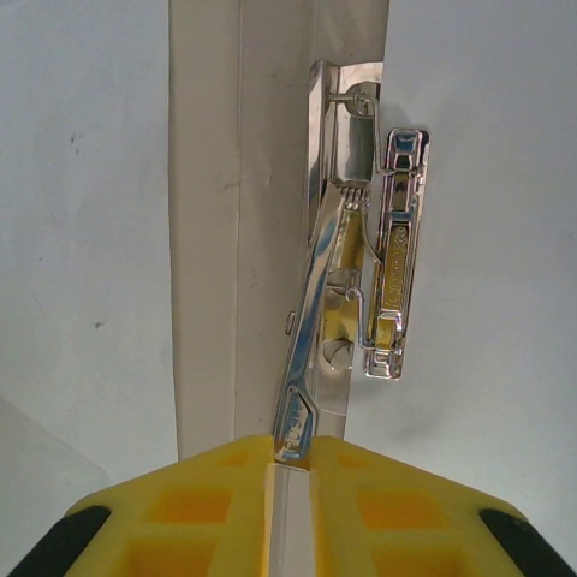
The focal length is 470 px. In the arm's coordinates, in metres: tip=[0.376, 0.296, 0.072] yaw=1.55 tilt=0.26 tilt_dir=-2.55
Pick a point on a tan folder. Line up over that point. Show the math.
Tan folder: pixel (204, 241)
Going straight down, the gripper lands at: (305, 408)
Gap right in the picture ≈ -0.035 m
Gap up in the picture ≈ 0.034 m
Picture right, in the arm's axes = (cos(yaw), sin(yaw)) = (cos(1.55), sin(1.55)) = (0.021, 1.000)
Picture up, in the arm's axes = (-sin(yaw), cos(yaw)) = (-1.000, 0.021)
Move = gap right × picture right + gap up × picture up = -0.035 × (0.021, 1.000) + 0.034 × (-1.000, 0.021) = (-0.035, -0.034) m
Target = tip + move = (0.376, 0.296) + (-0.035, -0.034) = (0.341, 0.262) m
Length of the move = √((-0.035)² + (-0.034)²) = 0.049 m
Lined up before the move (within 0.02 m)? 0.049 ≥ 0.02, so no
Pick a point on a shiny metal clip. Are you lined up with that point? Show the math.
Shiny metal clip: pixel (398, 265)
Going straight down, the gripper lands at: (305, 408)
Gap right in the picture ≈ 0.022 m
Gap up in the picture ≈ 0.029 m
Picture right, in the arm's axes = (cos(yaw), sin(yaw)) = (cos(1.55), sin(1.55)) = (0.021, 1.000)
Picture up, in the arm's axes = (-sin(yaw), cos(yaw)) = (-1.000, 0.021)
Move = gap right × picture right + gap up × picture up = 0.022 × (0.021, 1.000) + 0.029 × (-1.000, 0.021) = (-0.029, 0.023) m
Target = tip + move = (0.376, 0.296) + (-0.029, 0.023) = (0.347, 0.319) m
Length of the move = √((-0.029)² + 0.023²) = 0.037 m
Lined up (within 0.02 m)? 0.037 ≥ 0.02, so no
